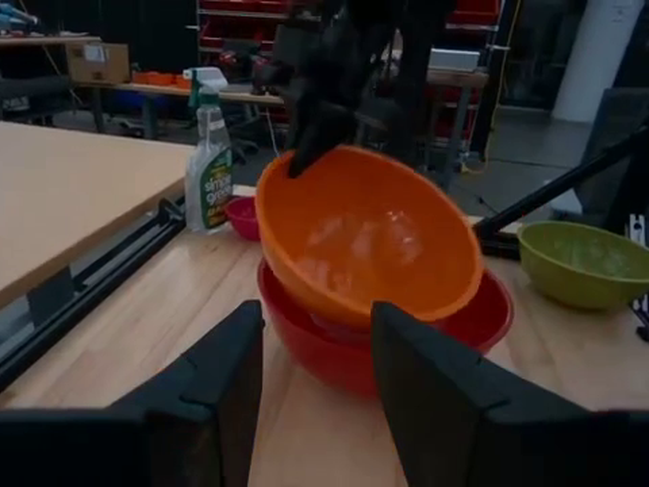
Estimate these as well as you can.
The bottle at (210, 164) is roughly three inches across.
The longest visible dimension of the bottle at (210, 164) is nine inches.
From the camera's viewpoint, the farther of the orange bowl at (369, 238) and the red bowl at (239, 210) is the red bowl.
